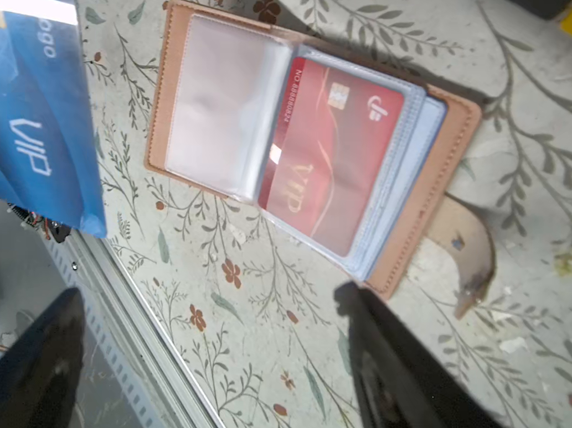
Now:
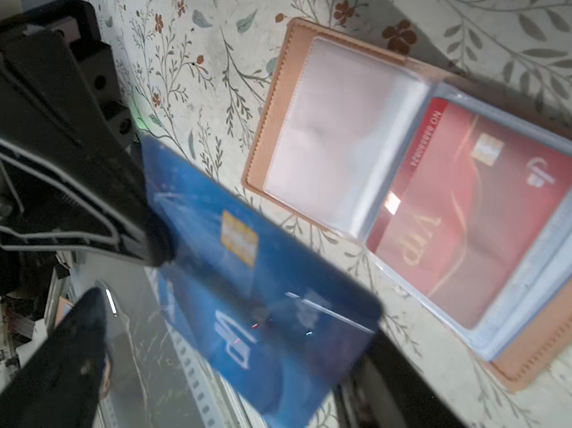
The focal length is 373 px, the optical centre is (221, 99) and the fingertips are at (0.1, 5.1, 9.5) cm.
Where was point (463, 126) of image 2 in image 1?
[318, 79]
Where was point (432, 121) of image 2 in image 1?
[295, 79]
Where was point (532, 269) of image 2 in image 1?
[382, 191]
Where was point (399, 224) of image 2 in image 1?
[281, 177]
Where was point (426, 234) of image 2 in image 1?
[302, 181]
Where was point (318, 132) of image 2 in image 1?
[207, 105]
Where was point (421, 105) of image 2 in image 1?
[287, 67]
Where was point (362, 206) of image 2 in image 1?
[252, 168]
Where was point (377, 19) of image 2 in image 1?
out of view
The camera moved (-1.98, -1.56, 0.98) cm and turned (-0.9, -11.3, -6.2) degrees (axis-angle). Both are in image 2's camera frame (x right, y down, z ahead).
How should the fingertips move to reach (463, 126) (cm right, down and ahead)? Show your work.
Match in image 1: (318, 79)
Lens distortion: small
Without the rotation = (318, 79) rotated by (0.9, 11.3, 6.2) degrees = (404, 87)
Disparity in x = 404 - 463 = -59 px
Pixels from centre = 404 - 221 = 183 px
Depth = (focal length · move right - pixels from centre · move ahead) / disparity = (373 · (-1.98) - 183 · 0.98) / (-59) = (-738.54 - 179.34) / (-59) = -917.88 / (-59) = 15.6 cm
Right of the camera = (x - centre x) · depth / focal length = (463 - 221) · 15.6 / 373 = 10.1 cm
Down from the camera = (y - centre y) · depth / focal length = (126 - 99) · 15.6 / 373 = 1.1 cm
Offset = (right, down, depth) - fingertips = (10.1, 1.1, 15.6) - (0.1, 5.1, 9.5) = (10.0, -4.0, 6.1) cm
Between the fingers? no
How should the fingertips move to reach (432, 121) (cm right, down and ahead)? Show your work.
Match in image 1: (295, 79)
Lens distortion: small
Without the rotation = (295, 79) rotated by (0.9, 11.3, 6.2) degrees = (378, 84)
Disparity in x = 378 - 432 = -54 px
Pixels from centre = 378 - 221 = 157 px
Depth = (focal length · move right - pixels from centre · move ahead) / disparity = (373 · (-1.98) - 157 · 0.98) / (-54) = (-738.54 - 153.86) / (-54) = -892.4 / (-54) = 16.5 cm
Right of the camera = (x - centre x) · depth / focal length = (432 - 221) · 16.5 / 373 = 9.3 cm
Down from the camera = (y - centre y) · depth / focal length = (121 - 99) · 16.5 / 373 = 1.0 cm
Offset = (right, down, depth) - fingertips = (9.3, 1.0, 16.5) - (0.1, 5.1, 9.5) = (9.2, -4.1, 7.0) cm
Between the fingers? no
